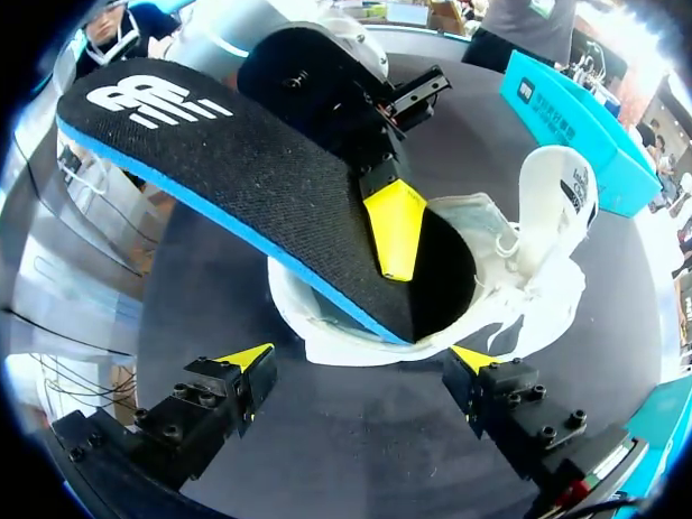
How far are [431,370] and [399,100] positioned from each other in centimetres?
20.9

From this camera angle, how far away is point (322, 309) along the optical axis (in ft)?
0.41

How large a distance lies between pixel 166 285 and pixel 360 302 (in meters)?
0.28

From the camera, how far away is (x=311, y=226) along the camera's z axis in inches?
2.95

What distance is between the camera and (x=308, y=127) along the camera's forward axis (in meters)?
0.13

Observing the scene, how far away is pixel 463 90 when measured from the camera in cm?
38.6

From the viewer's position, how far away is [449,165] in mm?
279

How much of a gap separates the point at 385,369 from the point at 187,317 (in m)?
0.22

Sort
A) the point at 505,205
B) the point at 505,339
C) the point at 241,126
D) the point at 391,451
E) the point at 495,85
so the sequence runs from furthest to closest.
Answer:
1. the point at 495,85
2. the point at 505,205
3. the point at 505,339
4. the point at 391,451
5. the point at 241,126

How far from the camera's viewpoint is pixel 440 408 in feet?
0.55

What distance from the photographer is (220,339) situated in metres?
0.21

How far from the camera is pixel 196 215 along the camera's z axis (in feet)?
0.91

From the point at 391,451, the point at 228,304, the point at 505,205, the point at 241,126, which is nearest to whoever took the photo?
the point at 241,126

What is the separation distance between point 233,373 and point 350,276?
5.5 centimetres

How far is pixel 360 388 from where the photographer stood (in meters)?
0.18

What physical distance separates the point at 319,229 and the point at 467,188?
25.8 centimetres

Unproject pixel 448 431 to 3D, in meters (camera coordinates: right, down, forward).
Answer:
(0.090, 0.155, 0.157)

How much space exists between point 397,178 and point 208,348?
0.774ft

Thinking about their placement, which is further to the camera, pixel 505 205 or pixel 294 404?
pixel 505 205

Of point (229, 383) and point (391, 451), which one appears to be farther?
point (391, 451)

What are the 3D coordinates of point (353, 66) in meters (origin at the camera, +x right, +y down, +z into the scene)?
(0.002, -0.112, 0.103)

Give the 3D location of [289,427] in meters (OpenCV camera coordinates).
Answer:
(-0.053, 0.151, 0.170)

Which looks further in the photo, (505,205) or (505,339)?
(505,205)
